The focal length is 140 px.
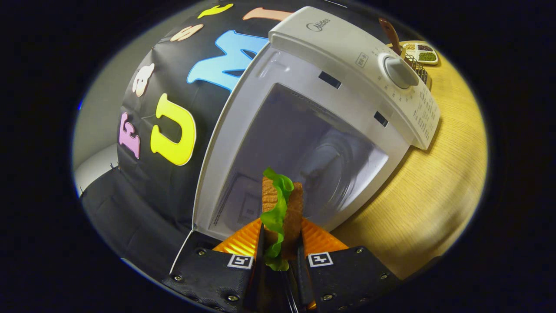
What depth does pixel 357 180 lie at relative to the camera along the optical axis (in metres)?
0.187

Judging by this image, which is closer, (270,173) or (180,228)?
(270,173)

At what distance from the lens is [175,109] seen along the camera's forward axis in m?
0.430

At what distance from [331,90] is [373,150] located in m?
0.123

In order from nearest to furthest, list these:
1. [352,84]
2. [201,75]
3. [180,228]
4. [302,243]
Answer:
1. [302,243]
2. [352,84]
3. [201,75]
4. [180,228]

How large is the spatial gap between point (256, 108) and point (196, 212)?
198mm

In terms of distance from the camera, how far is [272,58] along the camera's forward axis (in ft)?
0.319

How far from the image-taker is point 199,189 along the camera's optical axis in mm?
160

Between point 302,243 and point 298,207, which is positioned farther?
point 298,207

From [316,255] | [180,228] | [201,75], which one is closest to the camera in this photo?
[316,255]

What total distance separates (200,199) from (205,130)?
1.318ft

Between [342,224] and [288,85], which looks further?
[342,224]

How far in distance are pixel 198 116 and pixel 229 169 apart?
0.449 metres

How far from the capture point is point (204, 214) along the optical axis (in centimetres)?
18.4

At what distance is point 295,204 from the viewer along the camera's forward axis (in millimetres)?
113

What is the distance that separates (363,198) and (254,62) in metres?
0.247

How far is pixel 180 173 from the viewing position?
54.2cm

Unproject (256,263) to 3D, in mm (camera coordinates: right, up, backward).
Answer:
(-14, -73, -63)

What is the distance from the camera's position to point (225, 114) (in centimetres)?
12.2

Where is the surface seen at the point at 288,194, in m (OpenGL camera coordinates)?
(0.008, -0.034, -0.113)

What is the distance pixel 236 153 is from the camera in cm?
14.1

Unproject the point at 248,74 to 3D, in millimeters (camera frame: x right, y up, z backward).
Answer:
(-29, 89, -105)
